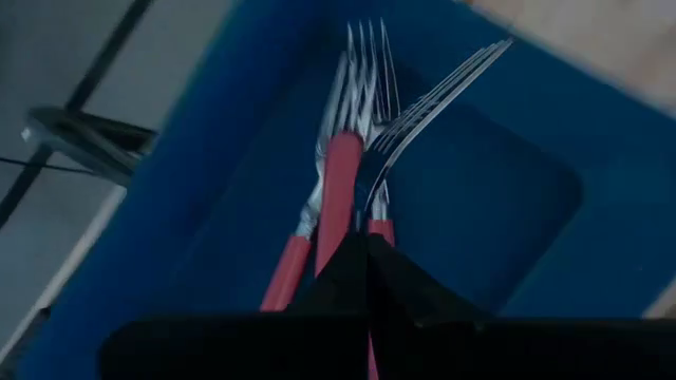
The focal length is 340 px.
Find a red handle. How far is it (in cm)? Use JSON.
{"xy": [345, 147], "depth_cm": 19.2}
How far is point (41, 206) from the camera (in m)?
1.282
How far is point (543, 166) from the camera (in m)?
0.178
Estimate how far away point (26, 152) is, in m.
1.291
